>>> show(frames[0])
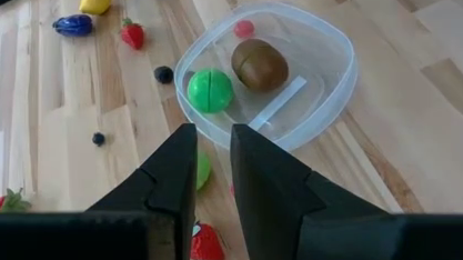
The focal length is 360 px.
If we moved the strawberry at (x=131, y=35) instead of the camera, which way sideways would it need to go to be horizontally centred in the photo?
right
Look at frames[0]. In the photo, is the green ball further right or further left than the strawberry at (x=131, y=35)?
right
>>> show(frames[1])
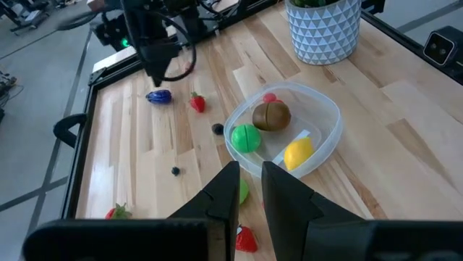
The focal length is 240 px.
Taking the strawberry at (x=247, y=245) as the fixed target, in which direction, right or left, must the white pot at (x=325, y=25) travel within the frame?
left
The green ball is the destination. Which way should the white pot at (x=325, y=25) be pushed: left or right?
left
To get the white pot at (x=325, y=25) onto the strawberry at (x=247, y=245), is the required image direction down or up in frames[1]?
down
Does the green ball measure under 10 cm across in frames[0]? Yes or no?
yes
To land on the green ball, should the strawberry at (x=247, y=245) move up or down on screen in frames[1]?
up
